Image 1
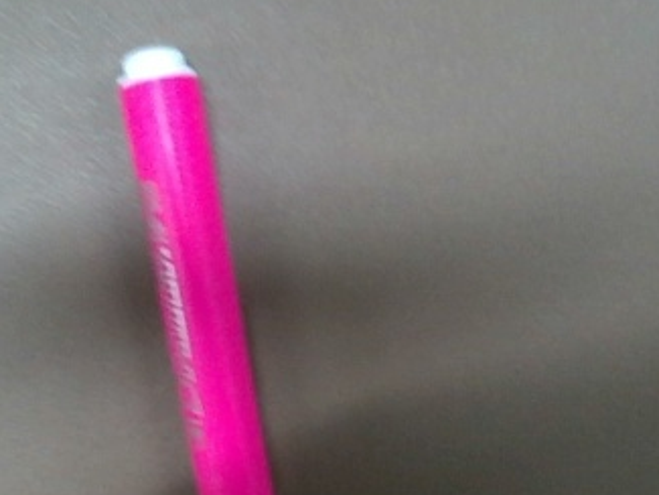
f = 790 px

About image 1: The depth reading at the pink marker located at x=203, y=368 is 0.15 metres.
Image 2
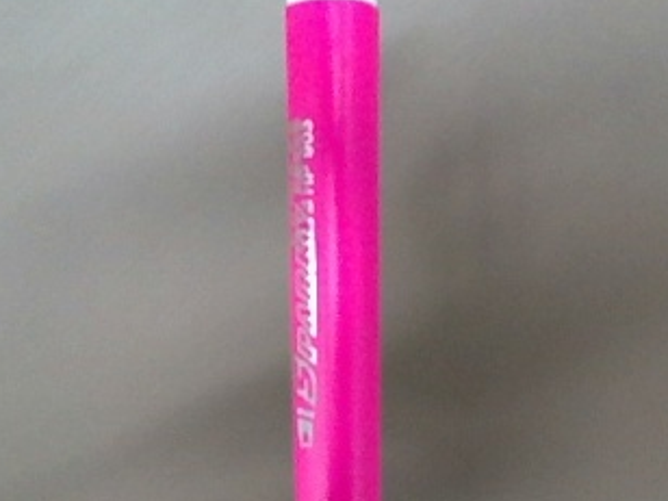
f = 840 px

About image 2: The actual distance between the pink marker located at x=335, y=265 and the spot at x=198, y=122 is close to 0.11 metres.
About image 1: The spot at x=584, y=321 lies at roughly 0.17 metres from the camera.
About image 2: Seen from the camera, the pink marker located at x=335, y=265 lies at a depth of 0.14 metres.
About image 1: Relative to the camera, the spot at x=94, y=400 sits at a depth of 0.16 metres.
